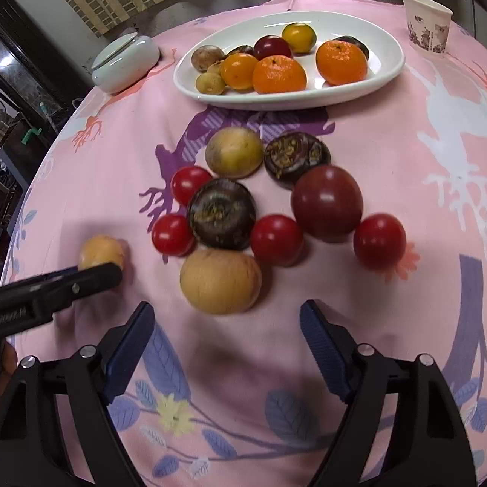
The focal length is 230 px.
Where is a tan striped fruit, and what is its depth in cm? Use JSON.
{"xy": [222, 282], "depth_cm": 10.3}
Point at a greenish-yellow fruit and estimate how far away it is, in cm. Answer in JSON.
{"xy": [235, 151], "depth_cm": 14.2}
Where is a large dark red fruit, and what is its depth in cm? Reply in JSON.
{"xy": [327, 203], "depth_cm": 10.2}
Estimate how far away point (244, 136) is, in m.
0.14
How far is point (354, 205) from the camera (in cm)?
10.1
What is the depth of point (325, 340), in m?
0.08
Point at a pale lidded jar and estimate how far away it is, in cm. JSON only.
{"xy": [126, 63], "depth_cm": 27.7}
